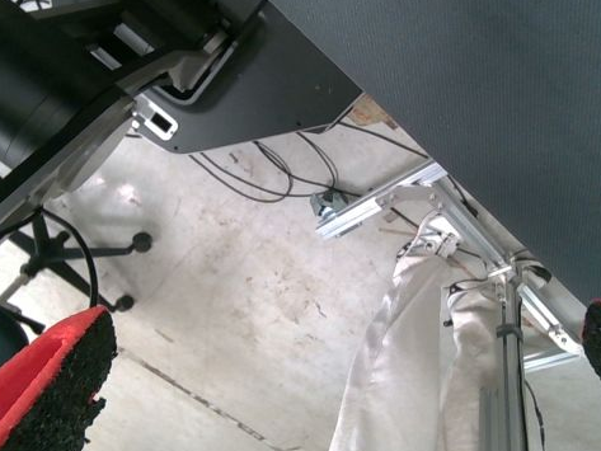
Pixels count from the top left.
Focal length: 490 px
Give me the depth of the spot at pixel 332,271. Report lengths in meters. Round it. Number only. 1.68
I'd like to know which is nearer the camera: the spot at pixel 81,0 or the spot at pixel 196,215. spot at pixel 81,0
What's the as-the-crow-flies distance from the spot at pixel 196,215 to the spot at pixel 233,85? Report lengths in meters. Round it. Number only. 0.88
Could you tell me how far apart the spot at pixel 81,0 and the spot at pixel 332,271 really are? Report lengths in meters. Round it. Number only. 1.11
